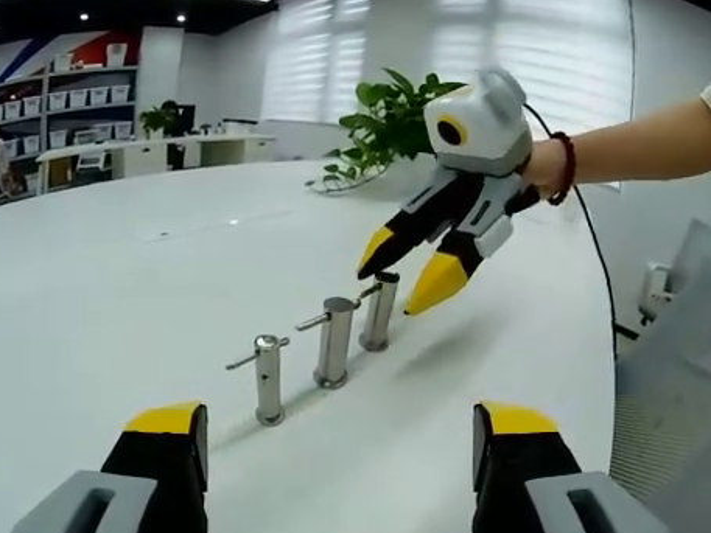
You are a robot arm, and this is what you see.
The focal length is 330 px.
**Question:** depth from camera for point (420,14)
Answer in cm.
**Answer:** Around 227.4 cm.

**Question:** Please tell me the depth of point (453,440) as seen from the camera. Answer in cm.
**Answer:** Around 19.1 cm.

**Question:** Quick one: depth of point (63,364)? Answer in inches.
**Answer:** Around 6.9 in.

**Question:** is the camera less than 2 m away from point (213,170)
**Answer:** Yes.

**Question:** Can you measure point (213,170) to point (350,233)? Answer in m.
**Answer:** Around 0.712 m.

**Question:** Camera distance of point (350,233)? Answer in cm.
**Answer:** Around 54.3 cm.

